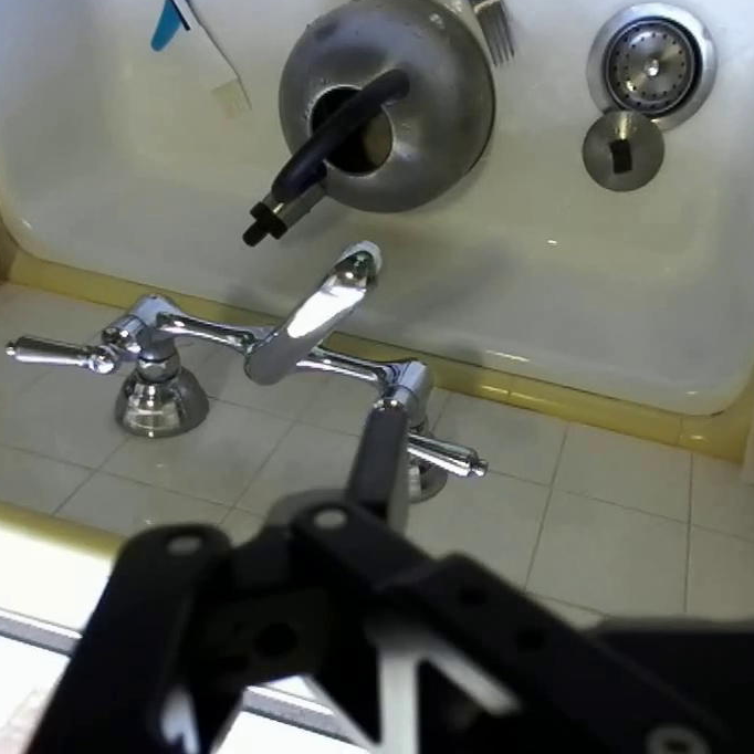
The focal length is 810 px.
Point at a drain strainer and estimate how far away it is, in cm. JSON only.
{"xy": [653, 48], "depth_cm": 71.1}
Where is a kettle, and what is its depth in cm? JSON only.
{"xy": [388, 81], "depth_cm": 67.3}
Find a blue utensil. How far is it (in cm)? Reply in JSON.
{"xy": [171, 22], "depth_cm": 80.2}
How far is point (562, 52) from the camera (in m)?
0.730
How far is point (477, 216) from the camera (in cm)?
83.0
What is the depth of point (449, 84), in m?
0.691
